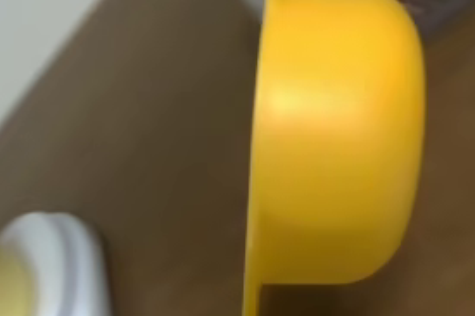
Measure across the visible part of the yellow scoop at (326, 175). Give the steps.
True span ≈ 2.9 cm
Endpoints: (250, 170), (416, 181)
Span in the image = √((416 − 250)² + (181 − 170)²) = 166 px
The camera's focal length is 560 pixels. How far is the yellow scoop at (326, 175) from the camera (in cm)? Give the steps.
Depth = focal length × true span / span in the image = 560 × 2.9 / 166 = 9.8 cm
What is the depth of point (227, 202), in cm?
32.2
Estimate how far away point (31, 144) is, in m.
0.569
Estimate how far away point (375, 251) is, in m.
0.102
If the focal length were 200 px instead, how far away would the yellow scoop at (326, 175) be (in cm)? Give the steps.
Depth = focal length × true span / span in the image = 200 × 2.9 / 166 = 3.5 cm
